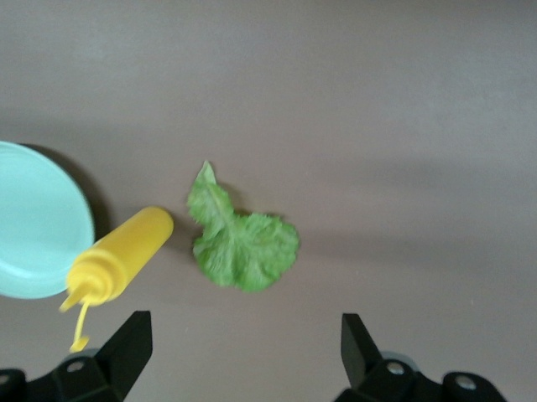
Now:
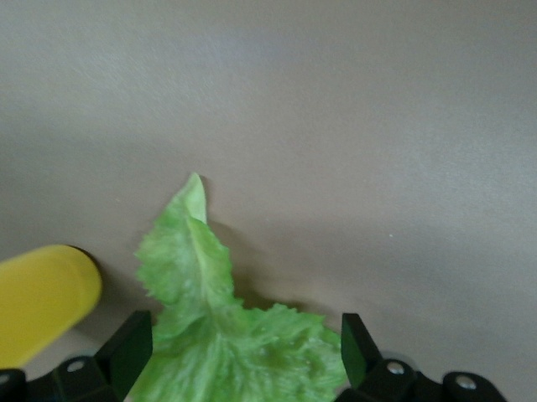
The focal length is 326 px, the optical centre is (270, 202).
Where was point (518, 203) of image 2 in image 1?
[366, 146]
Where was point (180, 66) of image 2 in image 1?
[188, 110]
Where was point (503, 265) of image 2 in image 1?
[365, 178]
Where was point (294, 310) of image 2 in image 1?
[265, 215]
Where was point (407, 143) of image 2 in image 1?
[305, 127]
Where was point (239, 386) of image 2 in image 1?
[247, 257]
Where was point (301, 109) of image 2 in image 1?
[250, 120]
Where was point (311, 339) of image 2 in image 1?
[277, 229]
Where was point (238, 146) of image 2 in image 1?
[223, 144]
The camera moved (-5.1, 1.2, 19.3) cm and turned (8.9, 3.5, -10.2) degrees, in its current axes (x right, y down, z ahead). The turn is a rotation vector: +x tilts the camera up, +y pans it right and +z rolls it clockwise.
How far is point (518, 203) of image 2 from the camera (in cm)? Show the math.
Same point in image 1: (366, 146)
Lens distortion: small
Corrected for the turn = (366, 146) rotated by (-8.9, -3.5, 10.2) degrees = (348, 213)
Disparity in x = 348 - 518 = -170 px
Pixels from centre = 348 - 270 = 78 px
Depth = (focal length · move right - pixels from centre · move ahead) / disparity = (326 · (-5.1) - 78 · 19.3) / (-170) = (-1662.6 - 1505.4) / (-170) = -3168 / (-170) = 18.6 cm
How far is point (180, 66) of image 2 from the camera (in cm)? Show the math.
Same point in image 1: (188, 110)
Lens distortion: small
Corrected for the turn = (188, 110) rotated by (-8.9, -3.5, 10.2) degrees = (183, 147)
Disparity in y = 147 - 66 = 81 px
Pixels from centre = 147 - 202 = -55 px
Depth = (focal length · move down - pixels from centre · move ahead) / disparity = (326 · 1.2 - (-55) · 19.3) / 81 = (391.2 - (-1061.5)) / 81 = 1452.7 / 81 = 17.9 cm
